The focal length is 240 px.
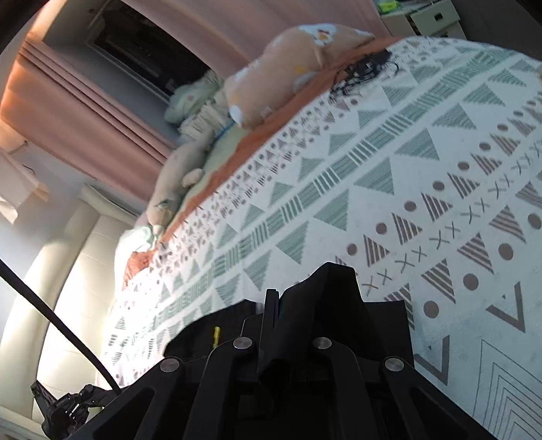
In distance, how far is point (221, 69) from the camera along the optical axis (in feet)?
3.869

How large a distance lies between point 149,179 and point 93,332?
1.098m

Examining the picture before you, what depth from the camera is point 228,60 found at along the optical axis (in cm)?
115.7

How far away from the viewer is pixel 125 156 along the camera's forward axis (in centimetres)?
141.2

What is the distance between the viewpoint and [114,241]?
1.352 meters

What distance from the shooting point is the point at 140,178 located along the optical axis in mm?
1547

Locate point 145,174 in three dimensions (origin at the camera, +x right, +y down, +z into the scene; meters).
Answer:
(-0.896, -0.336, 1.536)

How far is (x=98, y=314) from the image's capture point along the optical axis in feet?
3.088

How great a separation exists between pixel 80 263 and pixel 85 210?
50.2 centimetres

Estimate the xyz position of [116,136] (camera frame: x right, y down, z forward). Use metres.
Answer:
(-1.036, -0.572, 1.306)

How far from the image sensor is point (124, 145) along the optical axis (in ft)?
4.468

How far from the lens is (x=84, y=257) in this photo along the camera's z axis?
1.108 meters

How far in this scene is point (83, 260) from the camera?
1088 mm

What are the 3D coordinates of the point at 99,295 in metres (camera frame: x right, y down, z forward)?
(-0.946, 0.389, 1.024)

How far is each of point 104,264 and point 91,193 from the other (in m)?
0.661

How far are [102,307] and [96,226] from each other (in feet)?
1.970
